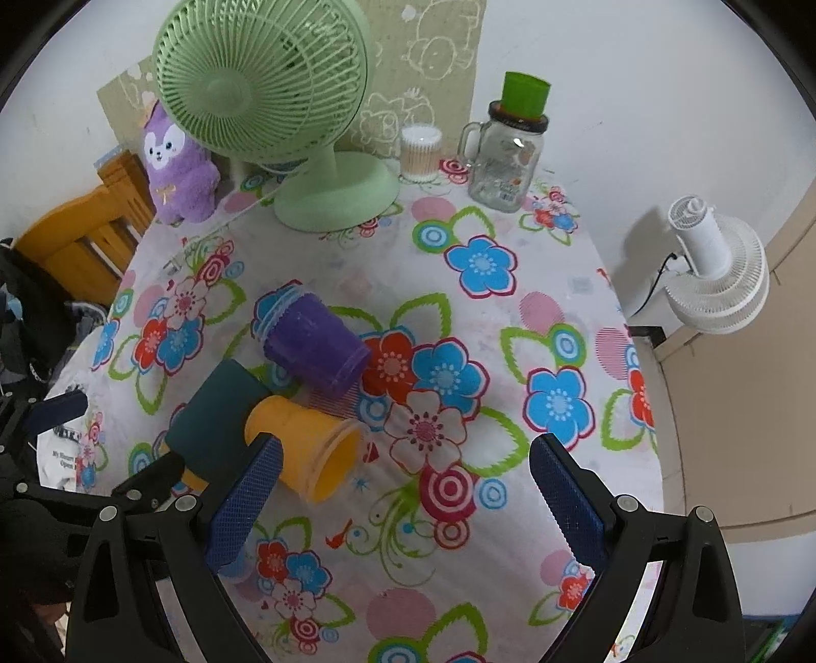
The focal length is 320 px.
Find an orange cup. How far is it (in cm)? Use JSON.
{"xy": [321, 445], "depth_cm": 18.8}
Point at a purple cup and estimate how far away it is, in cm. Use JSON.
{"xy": [304, 337], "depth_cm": 23.2}
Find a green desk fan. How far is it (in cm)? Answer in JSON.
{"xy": [245, 106], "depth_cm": 16.8}
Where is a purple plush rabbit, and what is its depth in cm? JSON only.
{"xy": [182, 176], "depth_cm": 31.1}
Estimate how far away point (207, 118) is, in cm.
17.7
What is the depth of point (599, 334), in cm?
30.6
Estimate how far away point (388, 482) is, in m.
0.243
